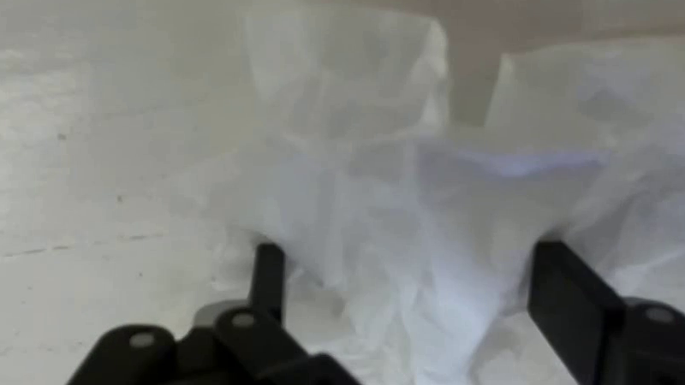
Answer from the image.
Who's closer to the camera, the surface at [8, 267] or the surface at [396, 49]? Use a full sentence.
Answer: Of the surface at [8, 267] and the surface at [396, 49], nearest the camera position is the surface at [396, 49].
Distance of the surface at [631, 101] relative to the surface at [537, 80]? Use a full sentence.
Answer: The vector from the surface at [537, 80] to the surface at [631, 101] has a length of 0.8 inches.
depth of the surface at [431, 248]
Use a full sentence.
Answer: As far as I can tell, the surface at [431, 248] is 5.9 inches from the camera.
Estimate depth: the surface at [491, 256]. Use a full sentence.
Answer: The camera is separated from the surface at [491, 256] by 5.8 inches.
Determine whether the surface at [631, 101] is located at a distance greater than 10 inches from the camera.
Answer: no
